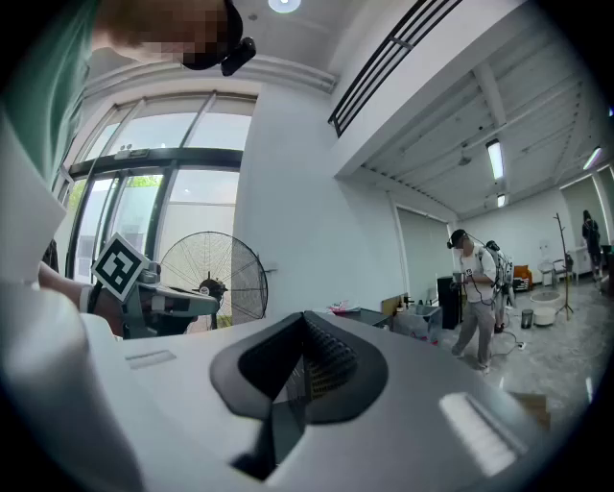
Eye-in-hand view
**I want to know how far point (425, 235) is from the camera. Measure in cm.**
273.6 centimeters, roughly.

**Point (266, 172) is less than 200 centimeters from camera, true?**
Yes.

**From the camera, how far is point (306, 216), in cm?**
155.7 centimeters from the camera.

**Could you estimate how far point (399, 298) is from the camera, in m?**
Maybe 1.730 meters.

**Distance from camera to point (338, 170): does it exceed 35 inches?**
Yes.

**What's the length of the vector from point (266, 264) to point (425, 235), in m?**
Just about 3.428 meters.

